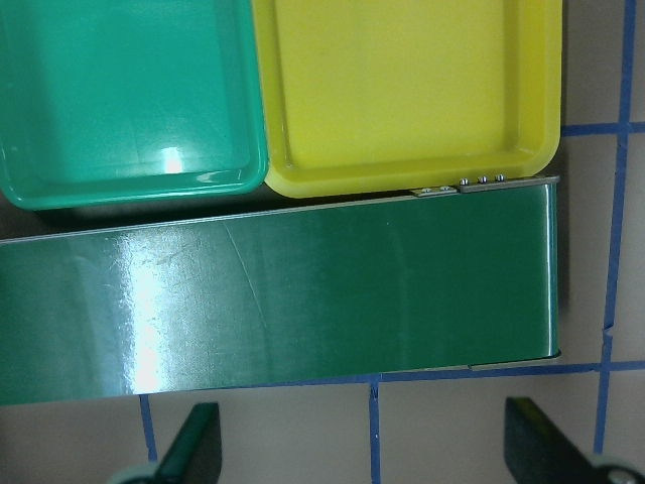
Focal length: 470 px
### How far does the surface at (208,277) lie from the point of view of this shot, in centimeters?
Somewhere near 39.6 centimeters.

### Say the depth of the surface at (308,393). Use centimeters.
Somewhere near 48.8 centimeters.

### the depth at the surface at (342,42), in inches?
The camera is 16.4 inches from the surface at (342,42).

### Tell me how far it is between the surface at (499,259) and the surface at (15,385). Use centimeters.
Straight line: 44.0 centimeters.

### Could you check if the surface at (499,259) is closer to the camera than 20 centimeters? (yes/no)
no

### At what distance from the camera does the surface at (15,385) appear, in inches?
Close to 16.4 inches.

